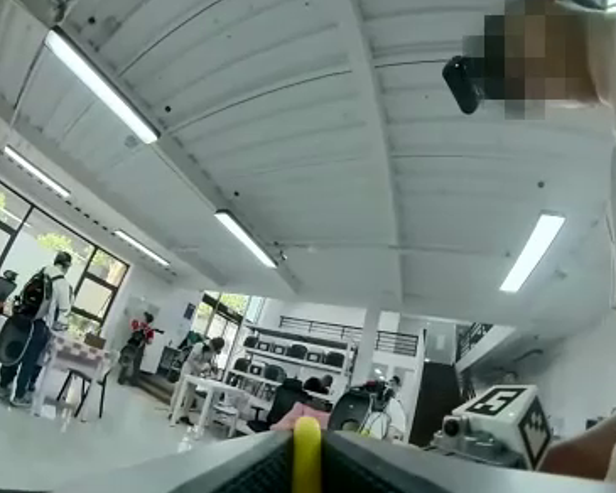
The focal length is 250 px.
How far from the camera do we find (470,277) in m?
3.024

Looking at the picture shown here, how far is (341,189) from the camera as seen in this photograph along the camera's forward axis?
2517 mm

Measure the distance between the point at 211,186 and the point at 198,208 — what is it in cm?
59.7

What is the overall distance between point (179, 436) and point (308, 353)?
2.161 metres

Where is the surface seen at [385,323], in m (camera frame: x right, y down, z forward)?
(1.925, 1.835, 5.902)

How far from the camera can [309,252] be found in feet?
11.782

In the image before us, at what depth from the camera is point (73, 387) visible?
220.3 cm

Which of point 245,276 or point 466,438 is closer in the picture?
point 466,438

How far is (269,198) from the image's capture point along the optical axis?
9.436ft

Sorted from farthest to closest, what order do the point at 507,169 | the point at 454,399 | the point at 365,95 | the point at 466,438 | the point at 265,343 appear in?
the point at 454,399 → the point at 265,343 → the point at 507,169 → the point at 365,95 → the point at 466,438

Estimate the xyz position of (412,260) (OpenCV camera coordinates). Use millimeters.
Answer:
(1327, 150, 3134)

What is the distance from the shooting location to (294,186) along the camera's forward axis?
2.639m

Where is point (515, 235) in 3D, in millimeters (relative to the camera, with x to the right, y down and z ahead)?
(2081, -207, 2216)

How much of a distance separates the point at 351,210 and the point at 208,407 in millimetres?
2974

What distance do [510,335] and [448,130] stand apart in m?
4.009

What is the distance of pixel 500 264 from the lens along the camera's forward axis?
262.4cm

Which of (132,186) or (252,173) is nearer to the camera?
(252,173)

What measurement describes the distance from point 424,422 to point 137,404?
6248 millimetres

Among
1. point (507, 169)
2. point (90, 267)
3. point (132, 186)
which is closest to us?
point (507, 169)

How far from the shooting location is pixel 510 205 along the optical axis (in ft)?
6.507

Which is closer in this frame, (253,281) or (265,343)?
(265,343)

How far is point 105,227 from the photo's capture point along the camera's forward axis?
4.589m

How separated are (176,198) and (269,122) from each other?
72.85 inches
